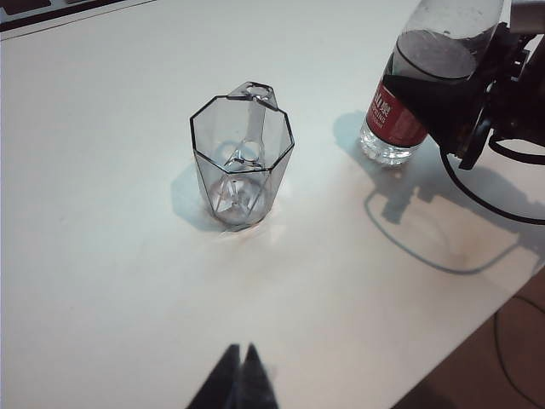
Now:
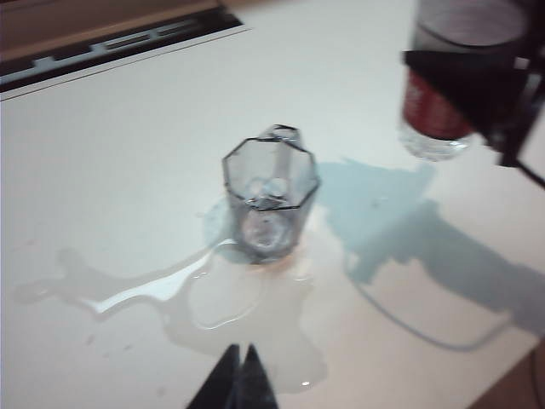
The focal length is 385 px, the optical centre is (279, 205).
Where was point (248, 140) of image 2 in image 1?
[217, 97]
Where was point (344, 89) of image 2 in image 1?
[318, 48]
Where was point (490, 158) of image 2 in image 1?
hidden
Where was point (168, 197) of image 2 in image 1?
[130, 163]
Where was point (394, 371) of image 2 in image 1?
[372, 335]
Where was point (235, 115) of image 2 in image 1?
[202, 74]
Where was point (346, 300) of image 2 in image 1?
[323, 266]
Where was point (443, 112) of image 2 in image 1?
moved
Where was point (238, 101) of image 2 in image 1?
[204, 59]
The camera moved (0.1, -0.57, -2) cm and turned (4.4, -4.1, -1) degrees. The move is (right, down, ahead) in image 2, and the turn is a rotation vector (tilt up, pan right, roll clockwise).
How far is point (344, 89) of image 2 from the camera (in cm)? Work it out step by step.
Same point in image 1: (318, 48)
Lens distortion: small
With the camera's turn undone = (318, 48) rotated by (-4.4, 4.1, 1) degrees = (347, 81)
Disparity in y = 81 - 89 = -8 px, too small to triangulate
Depth by eye ≈ 54.5 cm
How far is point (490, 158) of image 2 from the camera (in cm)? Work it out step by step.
Same point in image 1: hidden, so can't triangulate
Depth by eye ≈ 49.3 cm
